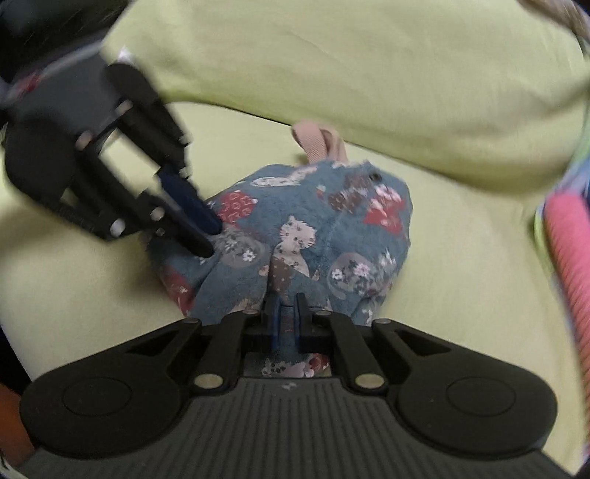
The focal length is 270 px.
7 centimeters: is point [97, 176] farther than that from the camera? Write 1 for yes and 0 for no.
1
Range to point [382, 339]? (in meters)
0.08 meters
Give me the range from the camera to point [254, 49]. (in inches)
17 inches
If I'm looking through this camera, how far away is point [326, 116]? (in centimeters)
47 centimeters
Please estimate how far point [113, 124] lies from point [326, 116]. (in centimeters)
40 centimeters
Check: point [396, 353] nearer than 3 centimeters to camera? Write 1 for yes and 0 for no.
0
